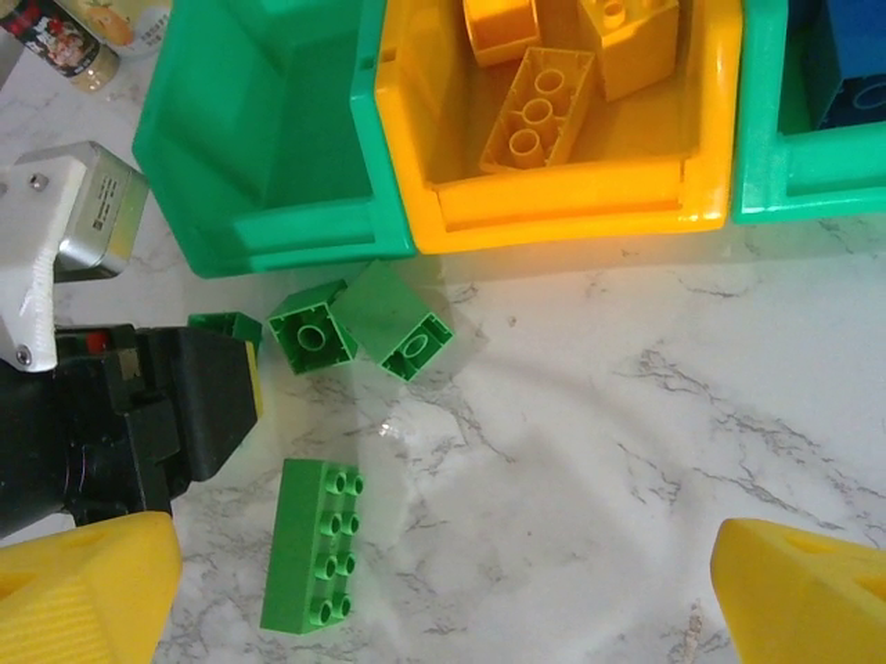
The in-plane displacement between the gripper axis and the yellow container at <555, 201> amounts to 40 mm to the right and 33 mm up.
From the end effector fingertips to the blue lego at <852, 69> it is 214 mm.
To center on the long green lego at <312, 547>, the arm must translate left.
Along where the gripper points, the separation between its tips and the long green lego at <312, 547> is 84 mm.
To face the long green lego at <312, 547> head-on, the arm should shift in its camera frame down.
For the fingertips to be even with the yellow container, the arm must advance 139 mm.
